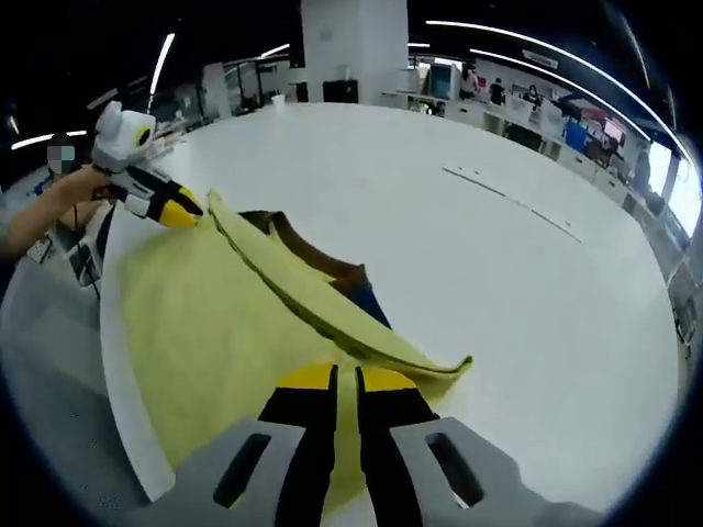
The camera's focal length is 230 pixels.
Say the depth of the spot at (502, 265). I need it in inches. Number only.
8.0
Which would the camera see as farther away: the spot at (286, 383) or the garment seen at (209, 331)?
garment seen at (209, 331)
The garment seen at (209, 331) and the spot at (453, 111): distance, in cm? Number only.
240.1
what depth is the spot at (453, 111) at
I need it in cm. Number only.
167.8
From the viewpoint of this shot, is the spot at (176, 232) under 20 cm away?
No
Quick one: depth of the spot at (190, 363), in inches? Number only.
5.5
